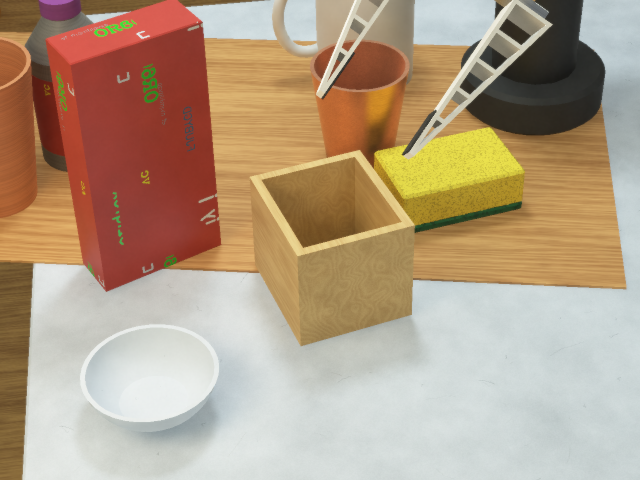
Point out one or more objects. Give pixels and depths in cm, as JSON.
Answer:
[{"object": "bowl", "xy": [150, 377], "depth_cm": 85.9}, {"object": "box", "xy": [137, 140], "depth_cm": 87.2}]

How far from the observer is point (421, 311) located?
910mm

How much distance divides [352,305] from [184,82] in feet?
0.597

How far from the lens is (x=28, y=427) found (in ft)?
2.732

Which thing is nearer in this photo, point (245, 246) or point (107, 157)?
point (107, 157)

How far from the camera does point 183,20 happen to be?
2.790 ft

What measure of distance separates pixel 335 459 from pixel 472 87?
38.3cm

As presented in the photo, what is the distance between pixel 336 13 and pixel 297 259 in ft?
1.008

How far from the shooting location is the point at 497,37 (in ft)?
2.136

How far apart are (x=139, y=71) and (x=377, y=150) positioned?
0.237m

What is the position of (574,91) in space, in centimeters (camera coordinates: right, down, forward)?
(20.0, -11.7, 105.2)

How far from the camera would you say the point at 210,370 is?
837mm

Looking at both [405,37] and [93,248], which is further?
[405,37]

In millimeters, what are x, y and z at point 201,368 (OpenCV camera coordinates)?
(-75, 82, 848)

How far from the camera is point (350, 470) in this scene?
0.801 metres

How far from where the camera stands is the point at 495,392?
0.849 metres

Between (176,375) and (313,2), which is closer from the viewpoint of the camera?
(176,375)

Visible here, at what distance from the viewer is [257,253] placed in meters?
0.933
